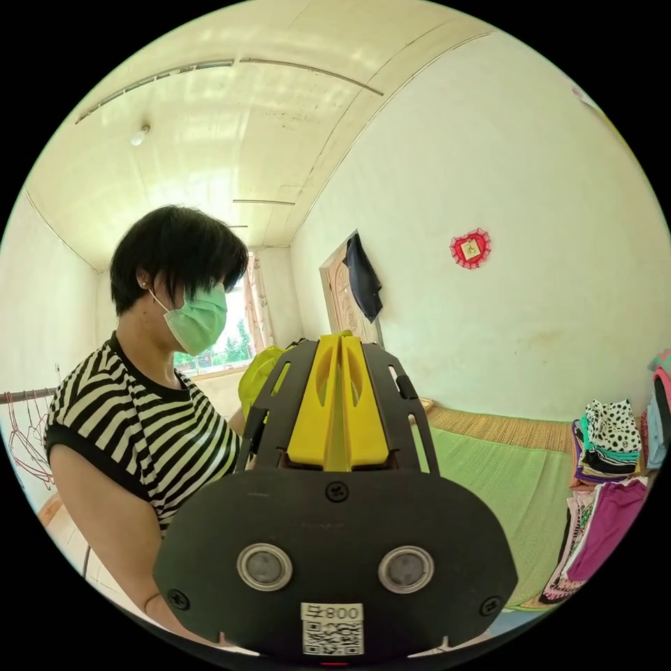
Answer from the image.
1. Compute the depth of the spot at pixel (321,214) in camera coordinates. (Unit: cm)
Its depth is about 300.4 centimetres.
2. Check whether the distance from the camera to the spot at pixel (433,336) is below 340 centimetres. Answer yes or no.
Yes
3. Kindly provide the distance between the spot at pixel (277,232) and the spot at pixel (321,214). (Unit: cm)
It comes to 149.0 centimetres.
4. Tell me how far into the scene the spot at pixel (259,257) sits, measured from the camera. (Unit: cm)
Looks like 440.4 centimetres.
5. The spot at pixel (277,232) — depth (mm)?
Roughly 3973 millimetres from the viewpoint.
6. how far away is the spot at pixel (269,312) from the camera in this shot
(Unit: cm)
The camera is 449.4 centimetres from the spot at pixel (269,312).
